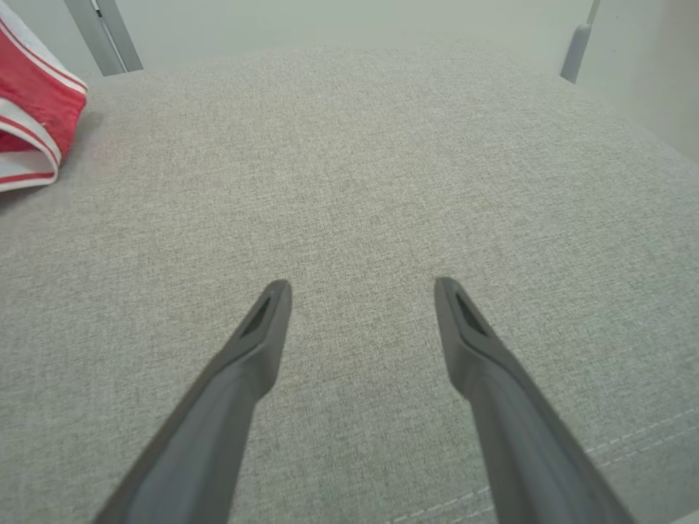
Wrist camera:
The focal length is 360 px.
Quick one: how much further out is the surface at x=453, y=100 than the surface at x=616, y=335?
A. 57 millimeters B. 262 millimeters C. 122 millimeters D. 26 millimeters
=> C
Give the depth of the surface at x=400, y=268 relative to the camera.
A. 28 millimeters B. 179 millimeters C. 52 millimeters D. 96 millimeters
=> B
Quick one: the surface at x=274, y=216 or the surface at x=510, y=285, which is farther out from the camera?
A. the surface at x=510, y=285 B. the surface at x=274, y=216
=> B
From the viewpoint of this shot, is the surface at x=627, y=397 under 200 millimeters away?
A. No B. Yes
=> B
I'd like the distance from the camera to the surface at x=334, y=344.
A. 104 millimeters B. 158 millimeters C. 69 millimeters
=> B
